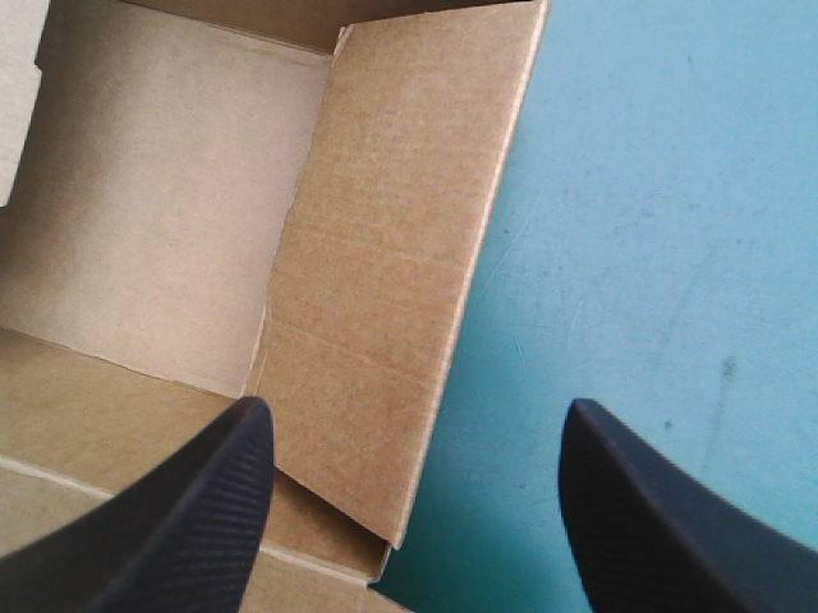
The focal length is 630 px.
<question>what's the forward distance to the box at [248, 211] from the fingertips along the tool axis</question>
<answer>20.4 centimeters</answer>
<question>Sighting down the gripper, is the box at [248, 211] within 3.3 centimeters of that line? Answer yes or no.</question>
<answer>no</answer>
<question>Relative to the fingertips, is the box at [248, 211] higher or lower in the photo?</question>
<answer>higher</answer>
